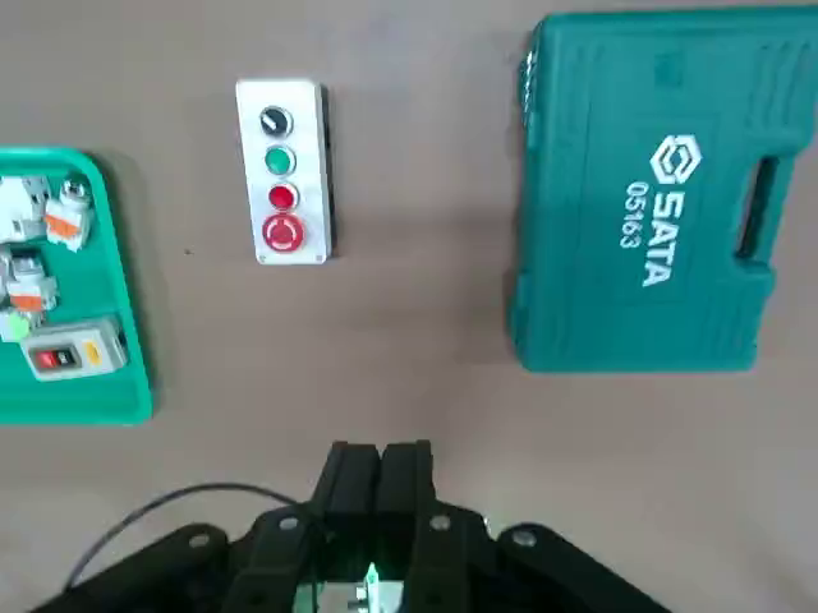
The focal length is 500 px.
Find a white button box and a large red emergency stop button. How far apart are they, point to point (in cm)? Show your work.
White button box: at (265, 173), depth ≈ 46.2 cm
Large red emergency stop button: at (284, 233), depth ≈ 47.5 cm
Difference in the image plane ≈ 5.7 cm
Depth difference = 47.5 - 46.2 = 1.3 cm
Total distance = √(difference in the image plane² + depth difference²) = √(5.7² + 1.3²) = 5.8 cm
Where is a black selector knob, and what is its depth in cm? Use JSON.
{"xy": [275, 121], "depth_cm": 43.7}
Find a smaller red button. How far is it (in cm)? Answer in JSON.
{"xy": [284, 197], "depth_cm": 46.3}
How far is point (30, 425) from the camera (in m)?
0.661
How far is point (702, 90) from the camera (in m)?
0.428
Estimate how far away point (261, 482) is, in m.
0.687
